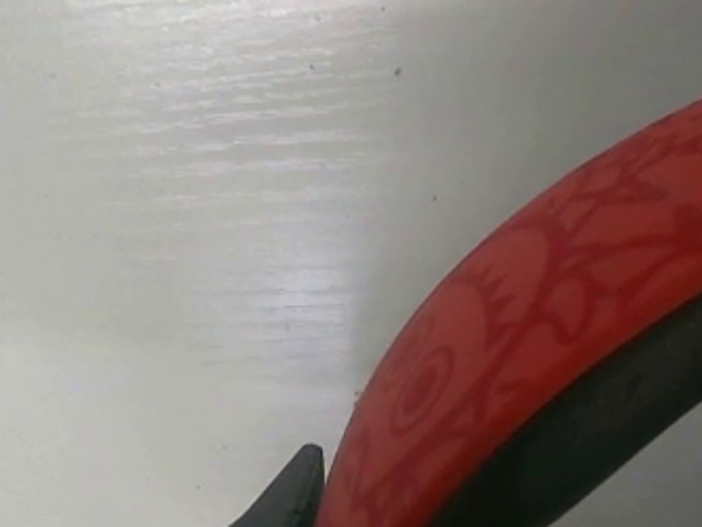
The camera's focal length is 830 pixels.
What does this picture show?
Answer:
A curved red band with a darker red pattern and a black inner side lies on a pale, grained surface, with a dark tip poking in at the bottom edge.
Kindly provide the distance between pixel [633, 298] and the point at [652, 211]. (in millimeters) Reply in plain English.
Answer:
It's about 9 mm.
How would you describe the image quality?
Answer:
The photo is slightly soft, with glare on the pale surface at the upper left.
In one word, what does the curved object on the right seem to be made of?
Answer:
Plastic
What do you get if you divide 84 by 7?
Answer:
Twelve
